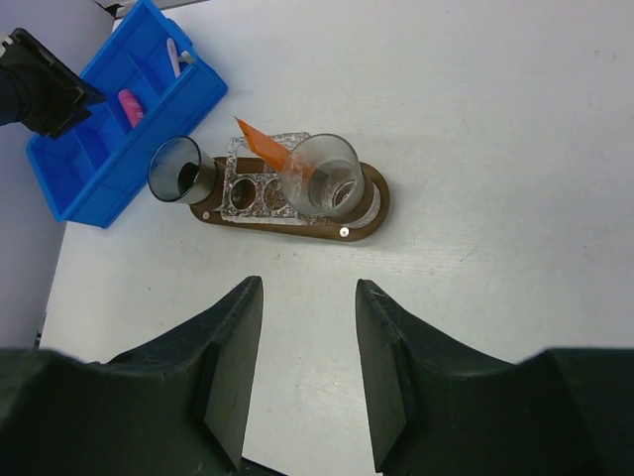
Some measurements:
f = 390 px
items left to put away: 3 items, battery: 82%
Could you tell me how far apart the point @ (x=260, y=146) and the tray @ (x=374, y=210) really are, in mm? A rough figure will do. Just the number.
151
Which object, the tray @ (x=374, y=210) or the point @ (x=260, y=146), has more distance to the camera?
tray
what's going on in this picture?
a gripper hovers over a white table with a brown holder, see-through cups and an orange item on it, and a blue bin off to the side.
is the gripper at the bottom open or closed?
it's open.
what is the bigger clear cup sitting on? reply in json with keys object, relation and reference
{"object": "bigger clear cup", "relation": "on", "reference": "brown holder"}
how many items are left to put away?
there are 3 items left to put away.
